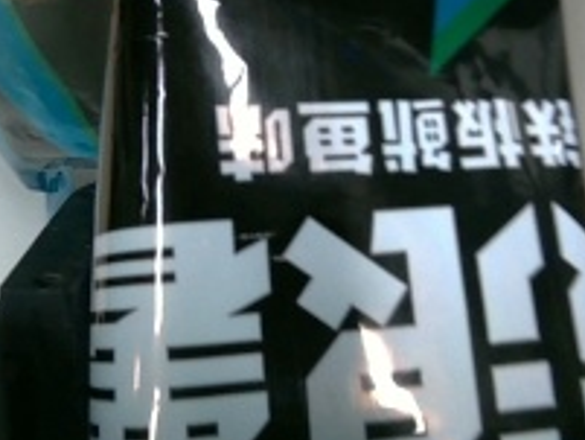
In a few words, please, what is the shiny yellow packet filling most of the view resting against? The packet is black, not yellow.
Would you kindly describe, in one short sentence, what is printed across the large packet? It is printed with bold Chinese characters in white or silver.
what's the real distance point (283, 342) to point (260, 432)
Answer in a sentence. The estimated distance from point (260, 432) to point (283, 342) is 0.8 centimetres.
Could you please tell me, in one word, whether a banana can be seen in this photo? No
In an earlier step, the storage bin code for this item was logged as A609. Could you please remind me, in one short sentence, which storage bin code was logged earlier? The storage bin code logged earlier was A609.
